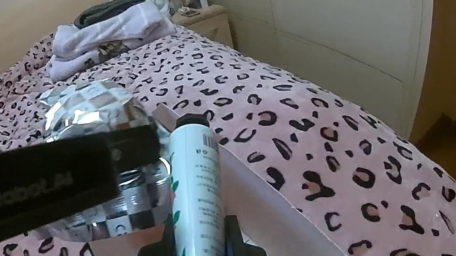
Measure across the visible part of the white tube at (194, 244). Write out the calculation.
True span ≈ 1.7 cm
Opposite edges: (176, 245), (225, 243)
Apparent span = sqrt((225 - 176)^2 + (245 - 243)^2) = 49 px
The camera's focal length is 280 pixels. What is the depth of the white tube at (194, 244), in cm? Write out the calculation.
Distance from the camera = focal length * true span / apparent span = 280 * 1.7 / 49 = 9.7 cm
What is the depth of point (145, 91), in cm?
67.8
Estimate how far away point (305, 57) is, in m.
1.201
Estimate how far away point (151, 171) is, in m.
0.136
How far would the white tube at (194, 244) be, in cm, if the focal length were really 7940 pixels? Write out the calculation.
Distance from the camera = focal length * true span / apparent span = 7940 * 1.7 / 49 = 275.5 cm
